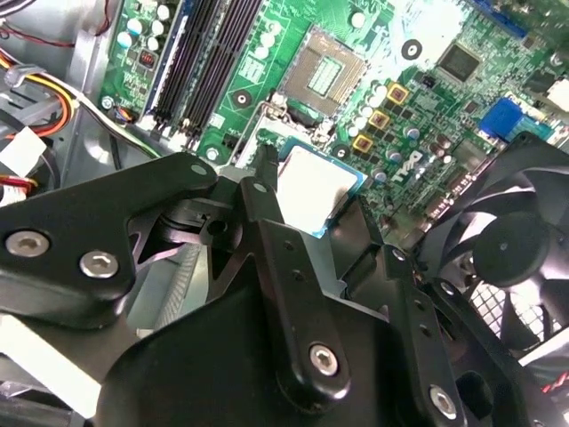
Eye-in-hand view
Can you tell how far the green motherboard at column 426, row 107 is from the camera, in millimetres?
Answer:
about 224 mm
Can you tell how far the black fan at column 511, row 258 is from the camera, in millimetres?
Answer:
about 156 mm
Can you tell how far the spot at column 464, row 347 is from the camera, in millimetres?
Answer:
about 102 mm
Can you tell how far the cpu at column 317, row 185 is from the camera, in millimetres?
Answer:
about 149 mm
